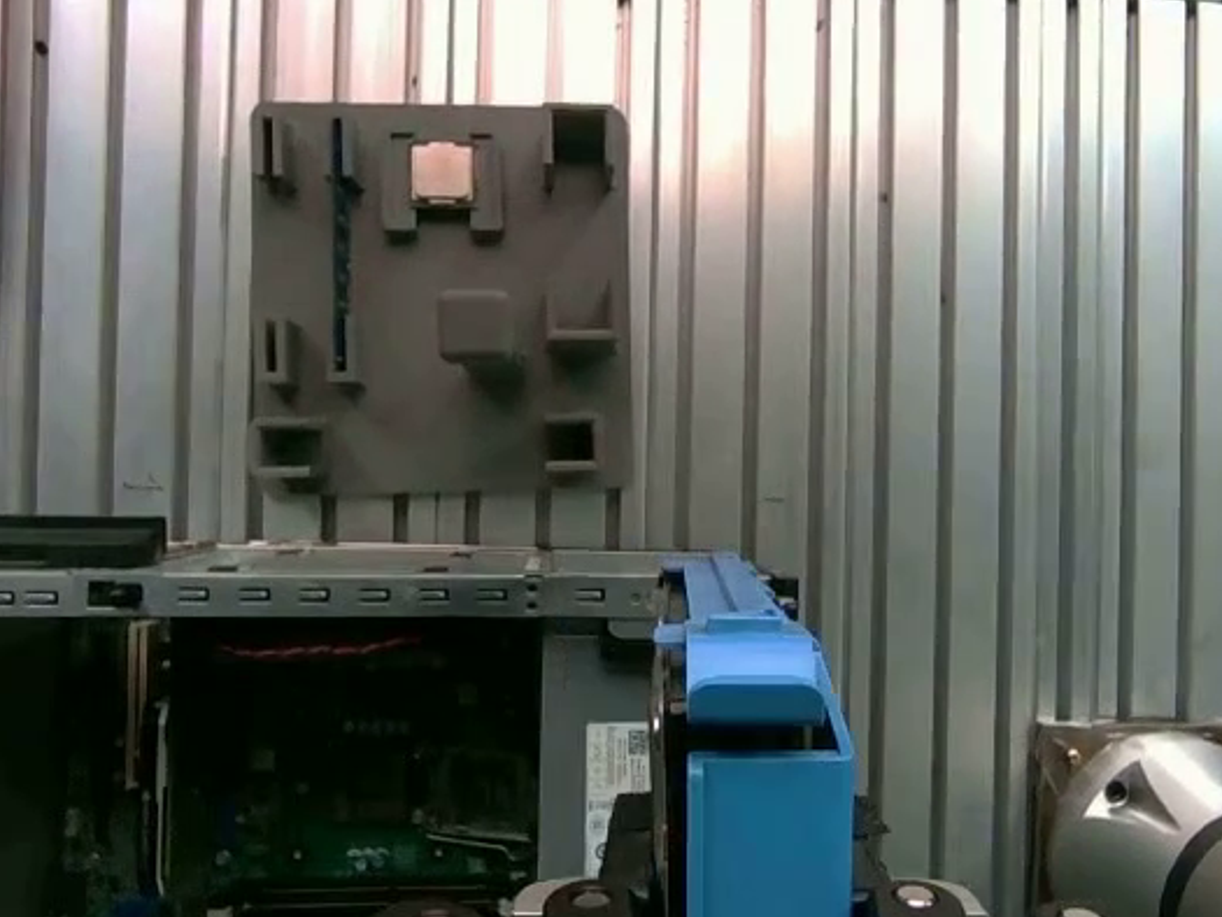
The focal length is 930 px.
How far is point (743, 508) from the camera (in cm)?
54.5
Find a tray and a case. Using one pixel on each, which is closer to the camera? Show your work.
Tray: at (406, 438), depth ≈ 51.6 cm
Case: at (80, 594), depth ≈ 33.8 cm
Depths: 33.8 < 51.6
Closer: case
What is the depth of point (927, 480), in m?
0.56
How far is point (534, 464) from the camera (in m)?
0.53
